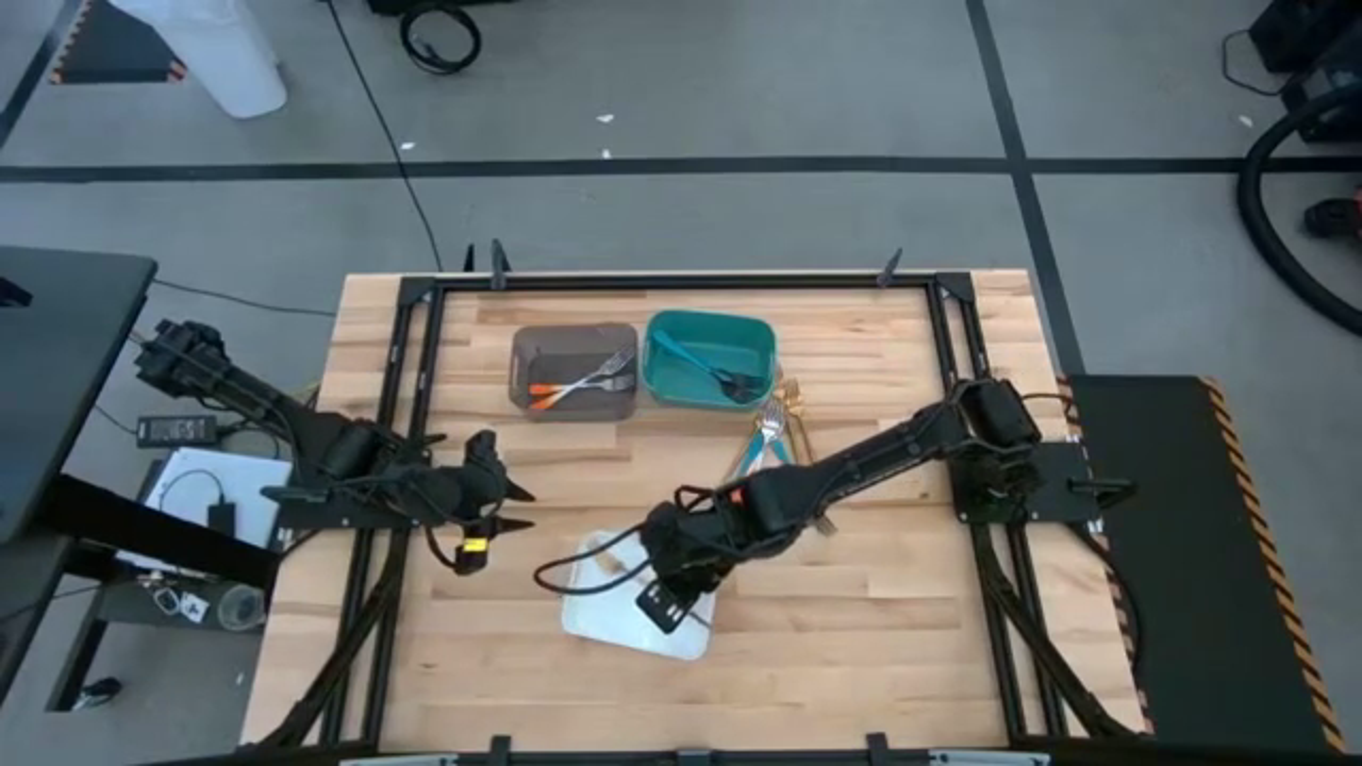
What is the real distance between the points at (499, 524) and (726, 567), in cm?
29.1
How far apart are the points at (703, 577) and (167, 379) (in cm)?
64.2
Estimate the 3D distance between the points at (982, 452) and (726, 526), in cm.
26.5
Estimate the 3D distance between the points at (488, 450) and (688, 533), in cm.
28.7
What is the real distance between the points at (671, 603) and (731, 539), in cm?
12.1
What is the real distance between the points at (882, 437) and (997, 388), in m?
0.134
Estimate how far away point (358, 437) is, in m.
0.751
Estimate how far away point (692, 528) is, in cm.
68.4
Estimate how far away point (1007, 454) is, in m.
0.662
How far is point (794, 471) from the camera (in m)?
0.697
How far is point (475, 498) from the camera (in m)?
0.796
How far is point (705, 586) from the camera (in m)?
0.795
